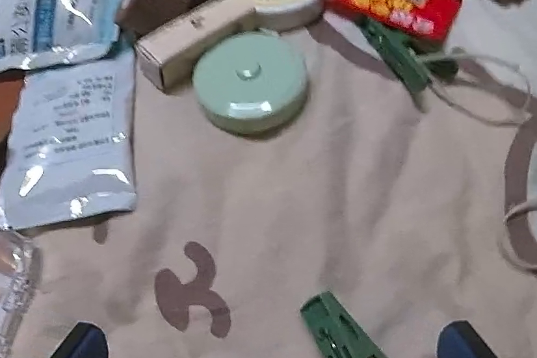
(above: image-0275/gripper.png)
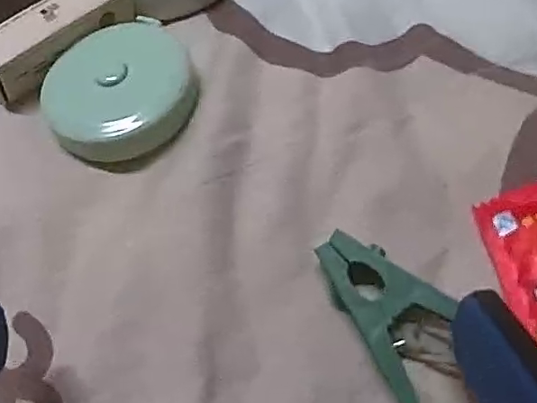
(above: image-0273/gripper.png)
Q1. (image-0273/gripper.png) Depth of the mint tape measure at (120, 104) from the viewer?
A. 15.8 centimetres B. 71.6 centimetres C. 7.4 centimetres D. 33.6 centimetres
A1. A. 15.8 centimetres

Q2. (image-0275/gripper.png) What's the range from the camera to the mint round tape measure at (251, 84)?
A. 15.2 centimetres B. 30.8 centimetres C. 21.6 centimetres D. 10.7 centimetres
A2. A. 15.2 centimetres

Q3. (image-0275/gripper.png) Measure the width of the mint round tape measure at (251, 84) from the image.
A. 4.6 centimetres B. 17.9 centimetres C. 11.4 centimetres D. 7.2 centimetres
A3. A. 4.6 centimetres

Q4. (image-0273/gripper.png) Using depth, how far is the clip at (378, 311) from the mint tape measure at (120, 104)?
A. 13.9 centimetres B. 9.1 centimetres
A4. B. 9.1 centimetres

